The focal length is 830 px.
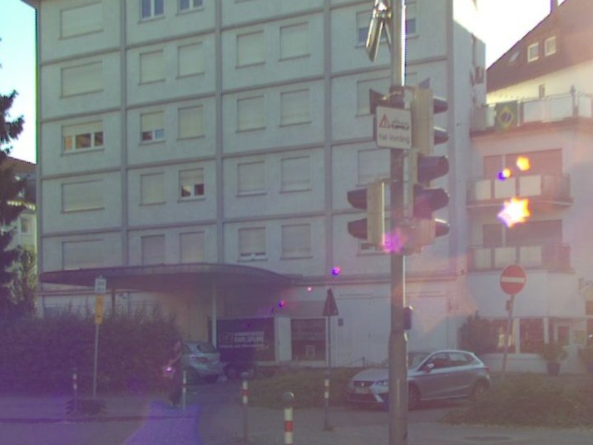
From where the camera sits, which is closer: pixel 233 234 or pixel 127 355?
pixel 127 355

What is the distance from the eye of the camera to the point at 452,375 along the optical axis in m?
20.8

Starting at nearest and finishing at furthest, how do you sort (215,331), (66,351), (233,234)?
(66,351) < (215,331) < (233,234)

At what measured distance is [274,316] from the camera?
1454 inches

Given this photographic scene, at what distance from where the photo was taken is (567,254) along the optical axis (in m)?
36.6

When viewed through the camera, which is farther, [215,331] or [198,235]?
[198,235]

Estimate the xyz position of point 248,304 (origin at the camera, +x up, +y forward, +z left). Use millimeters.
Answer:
(-3587, 37424, 2209)

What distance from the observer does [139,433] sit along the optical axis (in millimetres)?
16089

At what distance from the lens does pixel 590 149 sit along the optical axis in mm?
38050

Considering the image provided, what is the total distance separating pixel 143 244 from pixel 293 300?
8.28 meters

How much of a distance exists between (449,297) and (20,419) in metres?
19.9

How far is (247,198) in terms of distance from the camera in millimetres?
38154

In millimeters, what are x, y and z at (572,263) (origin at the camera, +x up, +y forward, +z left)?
(-1773, 36566, -11575)

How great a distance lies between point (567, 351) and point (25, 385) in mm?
23027

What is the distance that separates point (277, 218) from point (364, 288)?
512 centimetres

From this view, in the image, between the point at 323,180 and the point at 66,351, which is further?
the point at 323,180

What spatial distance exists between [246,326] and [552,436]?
68.5 ft

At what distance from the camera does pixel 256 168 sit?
38.1 m

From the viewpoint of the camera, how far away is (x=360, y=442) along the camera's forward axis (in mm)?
12791

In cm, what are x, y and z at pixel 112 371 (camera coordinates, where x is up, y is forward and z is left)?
(-424, 2383, 545)

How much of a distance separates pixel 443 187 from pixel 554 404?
824 inches

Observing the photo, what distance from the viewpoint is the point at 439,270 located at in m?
34.6

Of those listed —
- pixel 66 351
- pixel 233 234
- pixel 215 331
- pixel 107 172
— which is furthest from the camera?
pixel 107 172
